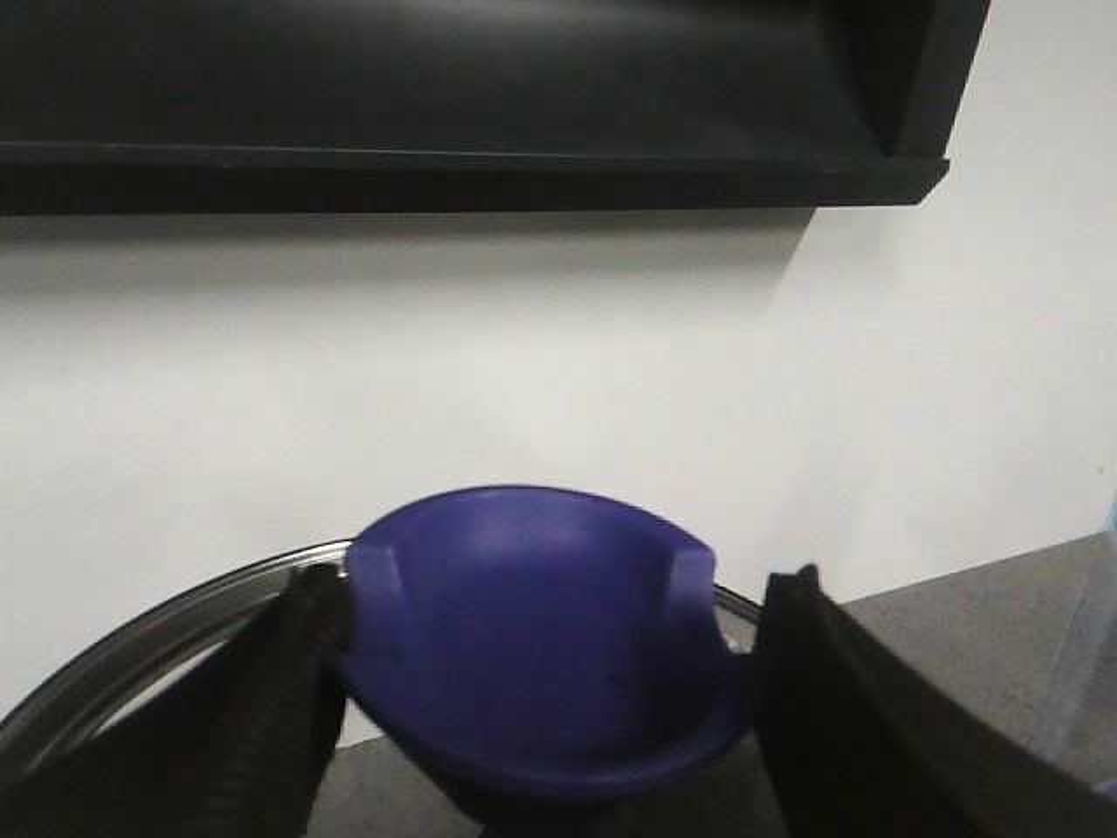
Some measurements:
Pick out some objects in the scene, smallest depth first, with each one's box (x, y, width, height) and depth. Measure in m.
1. blue object: [342, 485, 414, 315], 0.128 m
2. black cabinet: [0, 0, 988, 213], 0.259 m

